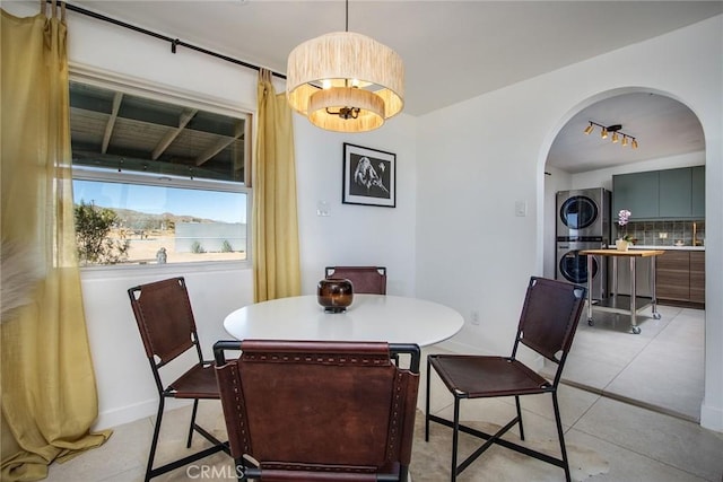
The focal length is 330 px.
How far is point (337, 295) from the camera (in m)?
1.558
